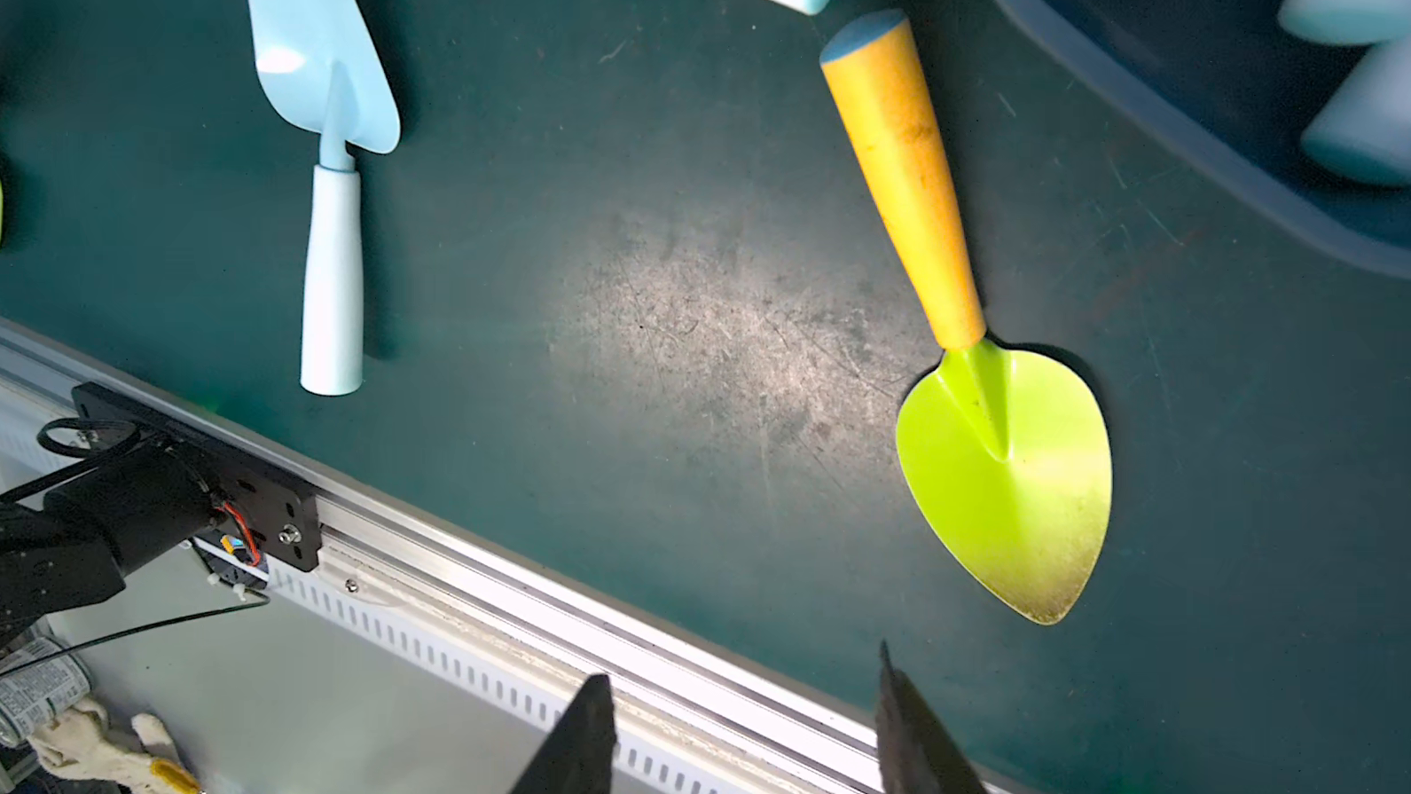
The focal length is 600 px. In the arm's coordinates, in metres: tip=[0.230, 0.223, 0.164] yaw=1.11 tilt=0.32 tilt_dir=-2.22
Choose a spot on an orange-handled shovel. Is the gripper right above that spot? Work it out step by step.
Orange-handled shovel: at (942, 246)
Going straight down, the gripper lands at: (872, 358)
Offset right in the image ≈ 0.019 m
Offset up in the image ≈ 0.046 m
Image right, in the arm's axes = (cos(yaw), sin(yaw)) = (cos(1.11), sin(1.11)) = (0.445, 0.896)
Image up, in the arm's axes = (-sin(yaw), cos(yaw)) = (-0.896, 0.445)
Move = offset right × image right + offset up × image up = 0.019 × (0.445, 0.896) + 0.046 × (-0.896, 0.445) = (-0.033, 0.037) m
Target = tip + move = (0.230, 0.223) + (-0.033, 0.037) = (0.197, 0.260) m
Length of the move = √((-0.033)² + 0.037²) = 0.050 m
Lined up (within 0.02 m)? 0.050 ≥ 0.02, so no
